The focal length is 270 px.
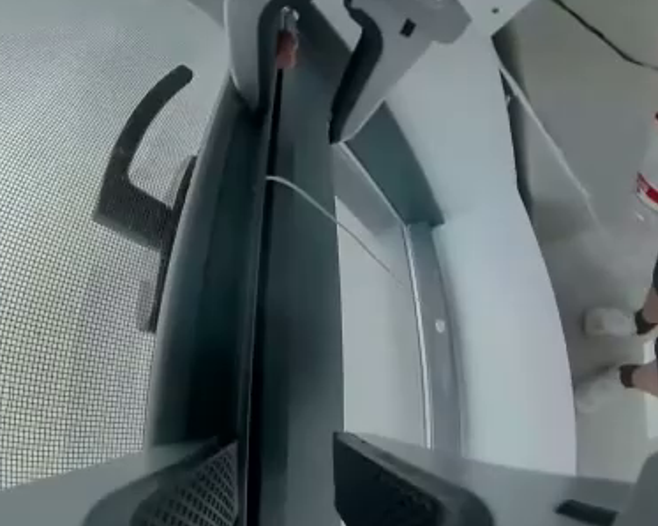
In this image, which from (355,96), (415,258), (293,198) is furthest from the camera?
(415,258)

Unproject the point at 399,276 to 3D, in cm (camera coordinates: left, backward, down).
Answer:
(-19.0, -72.0, 3.3)

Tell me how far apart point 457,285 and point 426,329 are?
166 mm

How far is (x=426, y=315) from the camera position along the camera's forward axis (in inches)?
28.49

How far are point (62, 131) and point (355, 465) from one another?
0.250m

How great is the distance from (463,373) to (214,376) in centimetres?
72.2

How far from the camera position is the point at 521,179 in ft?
2.328

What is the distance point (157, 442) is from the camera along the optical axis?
64 mm

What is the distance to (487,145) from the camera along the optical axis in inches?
24.65

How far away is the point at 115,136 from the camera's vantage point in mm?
153

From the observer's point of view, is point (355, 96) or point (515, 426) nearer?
point (355, 96)

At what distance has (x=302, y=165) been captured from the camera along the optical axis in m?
0.148

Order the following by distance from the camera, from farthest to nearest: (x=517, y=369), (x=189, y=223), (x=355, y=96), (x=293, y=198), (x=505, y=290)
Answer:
(x=505, y=290) → (x=517, y=369) → (x=355, y=96) → (x=293, y=198) → (x=189, y=223)

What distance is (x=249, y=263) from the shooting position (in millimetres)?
111

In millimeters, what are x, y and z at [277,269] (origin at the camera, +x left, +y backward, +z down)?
(22, -116, 2)

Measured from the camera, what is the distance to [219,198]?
114mm

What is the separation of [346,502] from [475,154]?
0.780m

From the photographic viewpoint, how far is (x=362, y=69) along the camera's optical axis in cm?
15.2

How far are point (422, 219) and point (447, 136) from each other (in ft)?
1.003

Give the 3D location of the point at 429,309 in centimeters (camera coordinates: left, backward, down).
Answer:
(-28.2, -72.7, 12.3)

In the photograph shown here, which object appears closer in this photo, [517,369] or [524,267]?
[517,369]

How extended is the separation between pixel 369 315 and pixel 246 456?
0.465 metres
